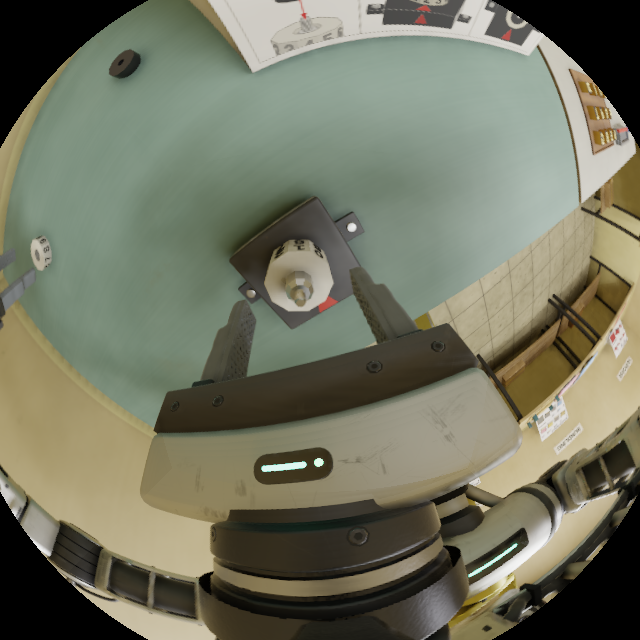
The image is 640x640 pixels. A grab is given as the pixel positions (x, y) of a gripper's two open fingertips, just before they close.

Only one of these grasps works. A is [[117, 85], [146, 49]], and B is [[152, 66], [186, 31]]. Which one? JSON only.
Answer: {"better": "A", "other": "misses"}

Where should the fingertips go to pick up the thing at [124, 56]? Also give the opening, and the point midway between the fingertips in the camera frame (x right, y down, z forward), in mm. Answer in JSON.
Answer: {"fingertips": [[112, 86], [145, 46]], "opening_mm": 56, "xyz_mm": [-202, -269, 39]}

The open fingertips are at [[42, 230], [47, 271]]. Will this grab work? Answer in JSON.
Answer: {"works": true}

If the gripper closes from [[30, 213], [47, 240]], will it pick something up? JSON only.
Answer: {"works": false, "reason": "slips"}

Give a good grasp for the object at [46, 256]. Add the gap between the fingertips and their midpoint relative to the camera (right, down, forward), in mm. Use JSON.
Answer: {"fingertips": [[38, 230], [49, 272]], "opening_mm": 75, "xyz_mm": [-436, -108, 123]}

